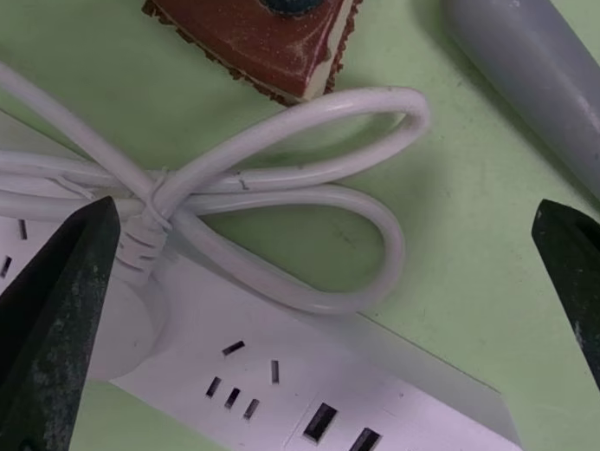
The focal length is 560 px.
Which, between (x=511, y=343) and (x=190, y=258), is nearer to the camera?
(x=190, y=258)

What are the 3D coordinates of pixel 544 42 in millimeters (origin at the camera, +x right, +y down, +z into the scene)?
(63, -47, 145)

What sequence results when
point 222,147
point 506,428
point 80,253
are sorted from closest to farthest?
1. point 80,253
2. point 222,147
3. point 506,428

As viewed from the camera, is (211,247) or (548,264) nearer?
(548,264)

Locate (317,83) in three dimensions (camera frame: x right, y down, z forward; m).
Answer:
(0.004, -0.035, 0.138)

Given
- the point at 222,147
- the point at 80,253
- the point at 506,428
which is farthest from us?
the point at 506,428

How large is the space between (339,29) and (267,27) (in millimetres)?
20

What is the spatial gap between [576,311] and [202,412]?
10.8 centimetres

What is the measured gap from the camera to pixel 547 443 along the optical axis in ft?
0.605

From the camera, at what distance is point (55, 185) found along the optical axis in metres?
0.155

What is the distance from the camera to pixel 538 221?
4.74 inches

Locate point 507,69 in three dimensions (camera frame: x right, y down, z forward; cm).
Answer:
(5.5, -4.1, 14.9)

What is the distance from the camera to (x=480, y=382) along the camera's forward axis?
0.183 metres

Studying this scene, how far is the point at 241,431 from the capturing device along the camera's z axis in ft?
0.539

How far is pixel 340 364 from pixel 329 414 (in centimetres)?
1.6

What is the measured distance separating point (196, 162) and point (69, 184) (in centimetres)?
4.1

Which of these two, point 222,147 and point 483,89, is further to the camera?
point 483,89

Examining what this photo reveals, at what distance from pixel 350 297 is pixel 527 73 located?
0.255ft

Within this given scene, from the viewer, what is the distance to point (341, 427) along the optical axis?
160 millimetres

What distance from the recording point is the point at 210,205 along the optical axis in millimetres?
161

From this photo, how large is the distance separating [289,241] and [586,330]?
0.099 m

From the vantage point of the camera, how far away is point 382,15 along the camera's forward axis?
0.548 ft

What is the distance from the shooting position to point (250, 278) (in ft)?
0.506
